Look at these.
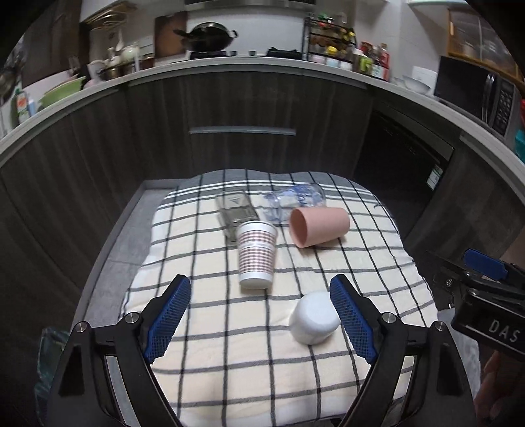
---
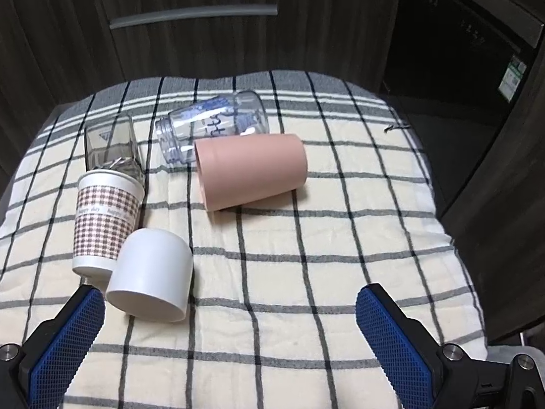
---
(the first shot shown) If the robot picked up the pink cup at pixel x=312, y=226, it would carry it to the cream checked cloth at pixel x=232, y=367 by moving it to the left in the frame.
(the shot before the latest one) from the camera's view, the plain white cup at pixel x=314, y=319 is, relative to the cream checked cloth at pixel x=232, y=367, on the right.
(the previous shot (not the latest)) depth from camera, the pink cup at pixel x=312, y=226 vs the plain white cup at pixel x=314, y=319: farther
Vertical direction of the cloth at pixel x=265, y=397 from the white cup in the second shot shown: down
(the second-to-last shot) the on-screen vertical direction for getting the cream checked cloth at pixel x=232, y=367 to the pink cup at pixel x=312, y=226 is up
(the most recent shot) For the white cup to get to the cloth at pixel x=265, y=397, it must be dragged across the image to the right.
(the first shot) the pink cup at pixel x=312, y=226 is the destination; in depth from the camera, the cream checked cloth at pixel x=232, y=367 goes farther
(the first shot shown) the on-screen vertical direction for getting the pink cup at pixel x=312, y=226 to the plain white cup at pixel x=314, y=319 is down
